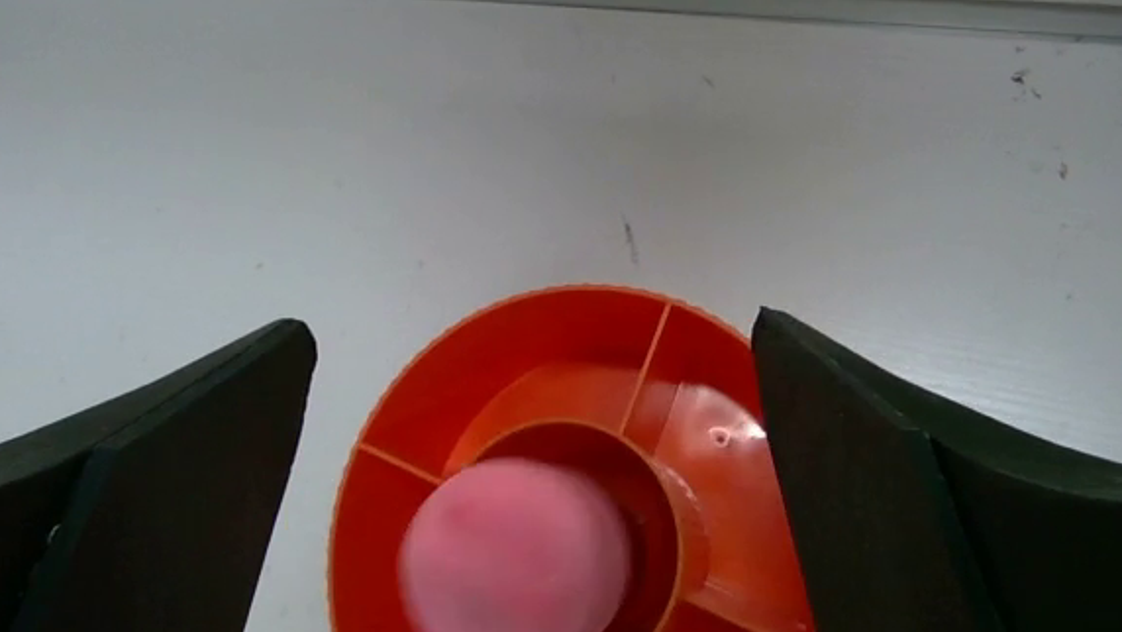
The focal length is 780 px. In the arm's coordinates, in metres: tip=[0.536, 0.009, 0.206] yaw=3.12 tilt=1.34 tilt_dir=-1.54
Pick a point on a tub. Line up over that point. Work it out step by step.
Tub: at (497, 366)
Going straight down, the gripper lands at: (643, 473)
Gap right in the picture ~ -0.041 m
Gap up in the picture ~ 0.028 m
Picture right, in the arm's axes = (cos(yaw), sin(yaw)) = (cos(3.12), sin(3.12)) = (-1.000, 0.022)
Picture up, in the arm's axes = (-sin(yaw), cos(yaw)) = (-0.022, -1.000)
Move = gap right * picture right + gap up * picture up = -0.041 * (-1.000, 0.022) + 0.028 * (-0.022, -1.000) = (0.040, -0.029) m
New position = tip + move = (0.536, 0.009) + (0.040, -0.029) = (0.576, -0.020) m
Length of the move = sqrt(0.040**2 + (-0.029)**2) = 0.049 m
Lined up before the move (within 0.02 m)? 0.049 >= 0.02, so no
